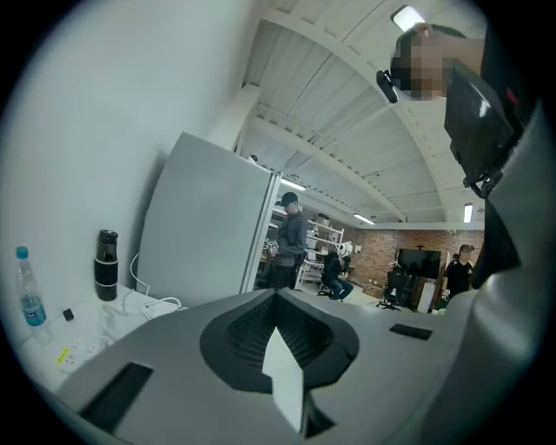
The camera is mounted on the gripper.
### Depth-wise, which is further back, point (361, 286) or point (257, 144)?
point (361, 286)

### how far is it point (164, 182) to point (203, 137)
Use m.
0.77 metres

### what is distance of point (203, 137) to the camera
Use m.
0.93 metres

### What is the true 3D distance from point (348, 155) to point (257, 144) in m?
1.87 metres

### Which of point (256, 206) and point (397, 257) is at the front, depth-wise?
point (256, 206)

### what's the real distance point (256, 206) to point (361, 286)
Use m.
5.62 metres

### Tell me the distance from the viewpoint to point (348, 155). Use m.
2.14 metres

### Give me the range from the camera to point (164, 182). Use m.
0.43 metres

